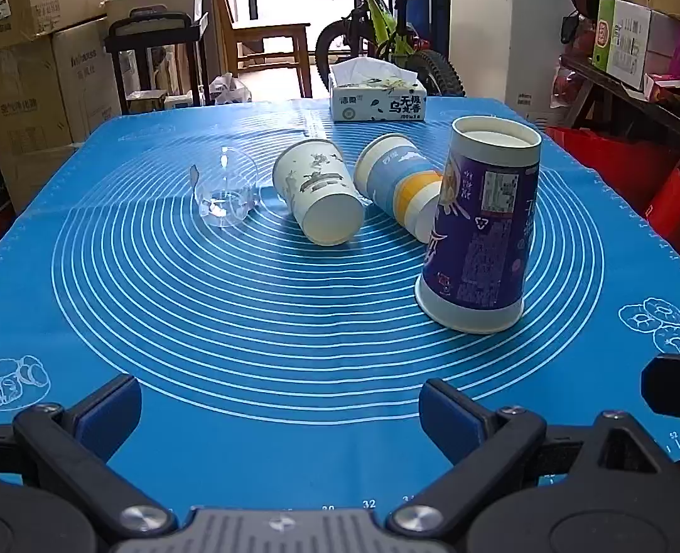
depth from camera for the blue-and-yellow cup @ x=399, y=193
Spell it out. -> Thirty-seven centimetres
How far into the scene is the tissue box @ x=376, y=100, counting from the camera? Spell it out. -> Sixty-one centimetres
Does the camera see the blue mat @ x=169, y=324 at a greater distance than the white cup @ x=317, y=200? Write 1 for yes and 0 for no. -> 0
how far away is the tall purple paper cup @ x=480, y=227 from the camera in this shot
Spell it out. -> Twenty-six centimetres
